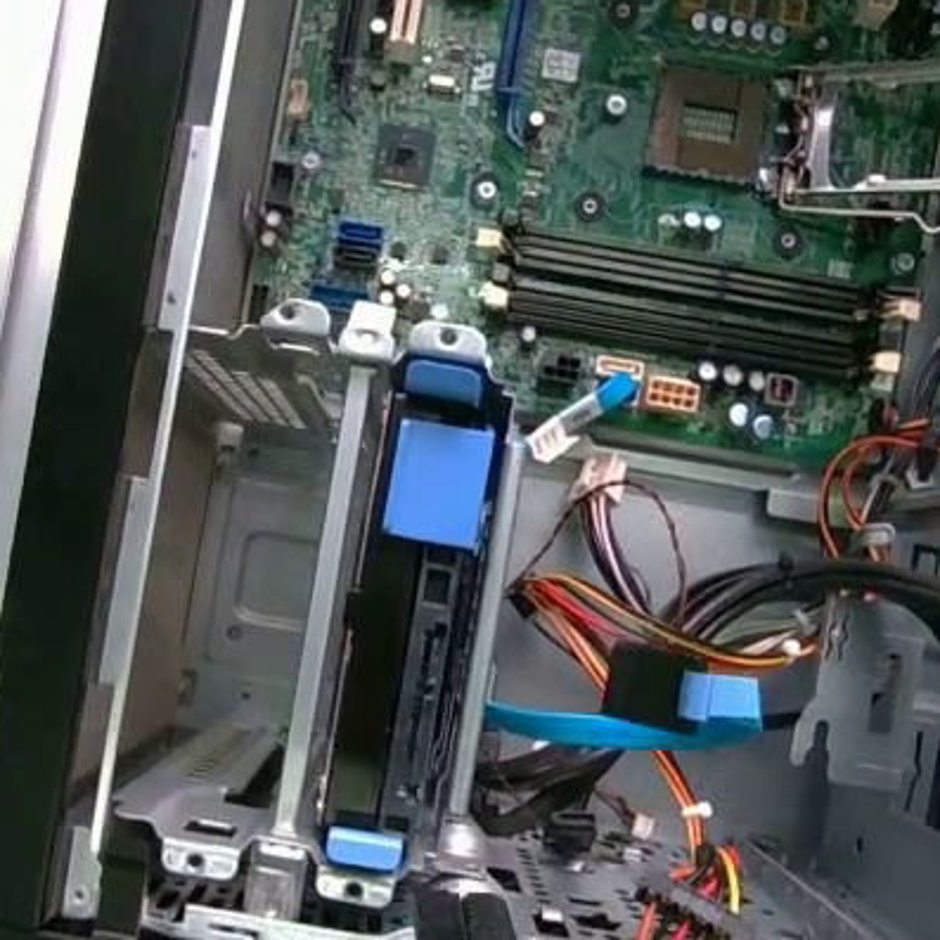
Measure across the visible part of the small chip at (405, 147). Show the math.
Physical size ≈ 2.3 cm
Edges: (399, 185), (409, 127)
Apparent size = √((409 - 399)² + (185 - 127)²) = 59 px
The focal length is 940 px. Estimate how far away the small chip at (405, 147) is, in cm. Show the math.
Distance from the camera = focal length · physical size / apparent size = 940 · 2.3 / 59 = 36.6 cm
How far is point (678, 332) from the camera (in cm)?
34.9
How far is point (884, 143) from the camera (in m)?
0.355
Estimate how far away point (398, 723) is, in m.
0.217
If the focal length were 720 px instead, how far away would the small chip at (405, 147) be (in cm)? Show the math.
Distance from the camera = focal length · physical size / apparent size = 720 · 2.3 / 59 = 28.1 cm
